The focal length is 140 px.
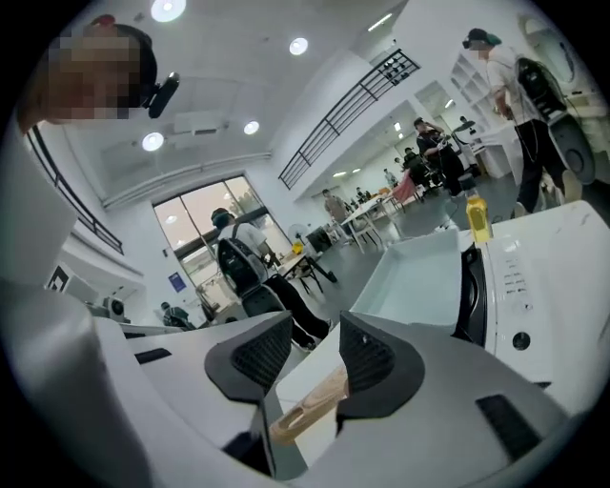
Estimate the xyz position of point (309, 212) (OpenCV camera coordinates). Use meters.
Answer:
(-0.050, -1.405, 6.269)

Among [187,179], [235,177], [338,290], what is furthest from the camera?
[235,177]

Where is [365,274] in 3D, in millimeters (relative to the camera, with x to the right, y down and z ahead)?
(831, 470, 2074)

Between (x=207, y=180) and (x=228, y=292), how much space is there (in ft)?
12.438

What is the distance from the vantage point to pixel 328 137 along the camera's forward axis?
4021mm

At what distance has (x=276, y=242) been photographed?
16.939ft

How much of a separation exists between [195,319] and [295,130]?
664.2 centimetres

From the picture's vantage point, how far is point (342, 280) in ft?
7.788

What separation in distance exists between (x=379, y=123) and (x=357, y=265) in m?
3.953

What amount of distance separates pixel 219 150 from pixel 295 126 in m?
2.883

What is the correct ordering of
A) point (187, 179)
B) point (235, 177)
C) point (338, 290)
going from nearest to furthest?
point (338, 290)
point (187, 179)
point (235, 177)

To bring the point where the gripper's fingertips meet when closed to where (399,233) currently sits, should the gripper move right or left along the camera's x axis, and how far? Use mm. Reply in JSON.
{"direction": "right", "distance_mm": 1717}

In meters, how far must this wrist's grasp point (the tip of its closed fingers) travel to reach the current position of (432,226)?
2.622

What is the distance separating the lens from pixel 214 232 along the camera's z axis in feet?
13.017

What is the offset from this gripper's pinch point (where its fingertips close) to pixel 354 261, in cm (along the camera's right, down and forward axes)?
(87.1, 30.0, 267.0)

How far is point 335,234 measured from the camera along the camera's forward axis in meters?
5.518

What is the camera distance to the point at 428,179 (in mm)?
2803

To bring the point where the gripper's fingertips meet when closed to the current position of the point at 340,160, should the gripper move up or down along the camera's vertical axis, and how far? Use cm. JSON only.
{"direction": "up", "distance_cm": 290.4}

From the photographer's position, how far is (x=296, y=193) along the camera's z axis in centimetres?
575.4

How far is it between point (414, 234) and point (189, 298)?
16.521 ft

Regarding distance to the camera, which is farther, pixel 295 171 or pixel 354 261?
pixel 295 171

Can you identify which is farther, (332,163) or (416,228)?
(332,163)

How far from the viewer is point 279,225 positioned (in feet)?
17.307

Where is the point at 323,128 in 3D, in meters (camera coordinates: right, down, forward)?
(0.423, -3.739, 3.917)

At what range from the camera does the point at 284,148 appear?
5042 millimetres

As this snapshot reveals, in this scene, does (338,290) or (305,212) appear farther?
(305,212)

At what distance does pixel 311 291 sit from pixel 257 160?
565.0cm
